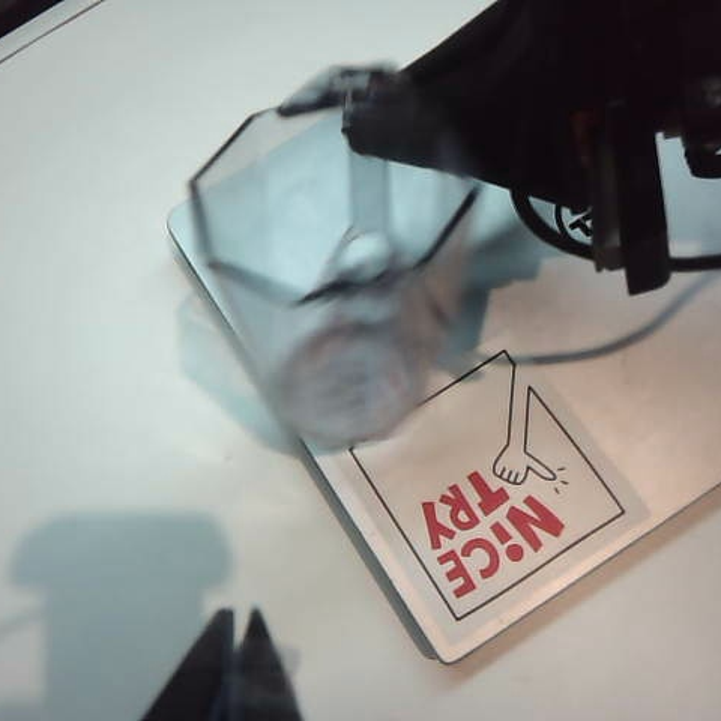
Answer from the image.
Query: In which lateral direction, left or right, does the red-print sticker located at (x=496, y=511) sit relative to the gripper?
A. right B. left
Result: A.
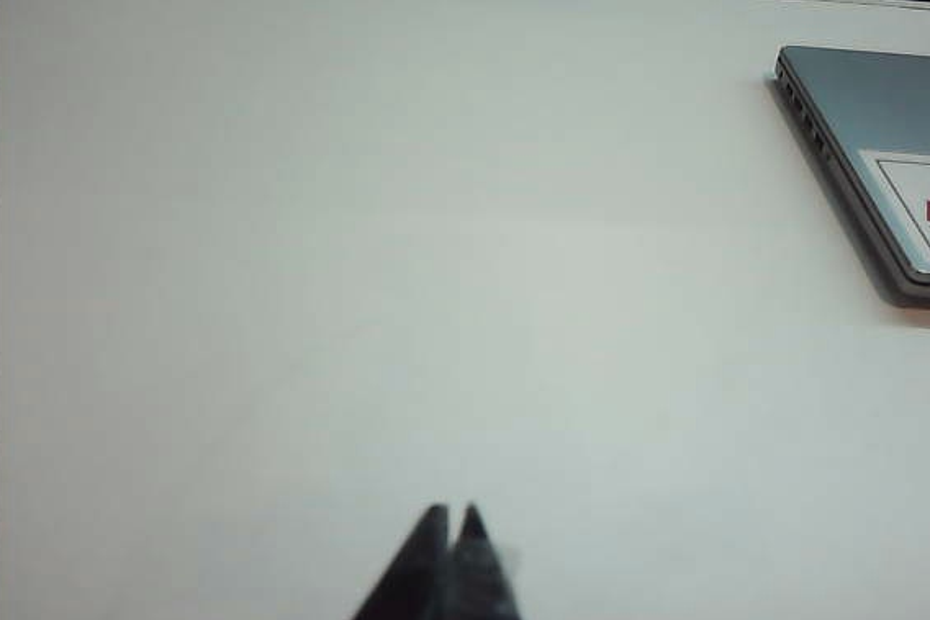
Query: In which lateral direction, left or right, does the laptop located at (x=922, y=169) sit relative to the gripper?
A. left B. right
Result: B.
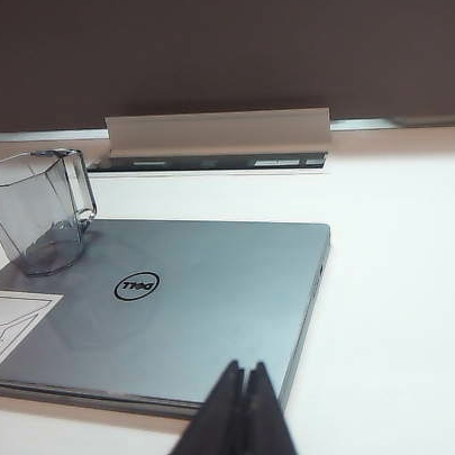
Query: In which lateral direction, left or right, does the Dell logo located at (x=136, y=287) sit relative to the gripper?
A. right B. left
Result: B.
